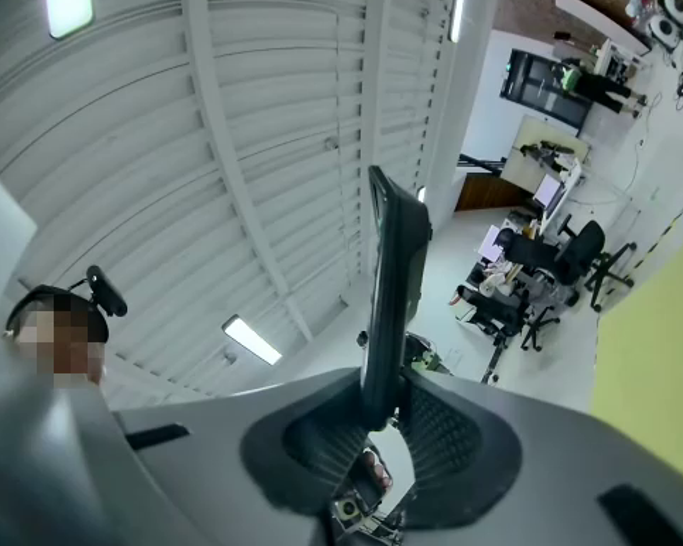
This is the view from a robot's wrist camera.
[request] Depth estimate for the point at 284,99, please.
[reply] ~144.7 centimetres
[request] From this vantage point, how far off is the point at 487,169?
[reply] ~483.6 centimetres
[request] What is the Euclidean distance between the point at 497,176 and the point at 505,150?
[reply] ~200.2 centimetres
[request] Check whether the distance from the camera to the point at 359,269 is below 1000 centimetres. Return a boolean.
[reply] true
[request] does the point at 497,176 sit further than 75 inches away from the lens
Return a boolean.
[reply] true
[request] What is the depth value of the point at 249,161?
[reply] ~159.6 centimetres
